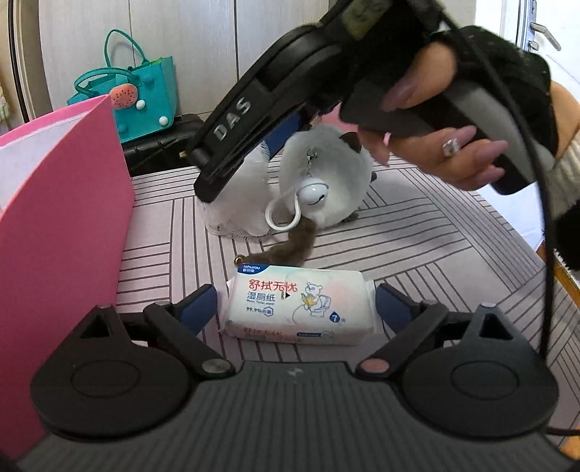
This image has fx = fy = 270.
What is the distance between the camera and the open pink box at pixel (62, 236)?
Roughly 10.0 centimetres
Is the point at (524, 214) at a shallower depth than the point at (369, 177)? Reply YES or NO.
NO
Need depth of the white plush at pixel (326, 174) from the camera.
Roughly 17.9 centimetres
Say whether the point at (324, 322) sits closer to the lens than the point at (518, 245) does. Reply YES or NO.
YES
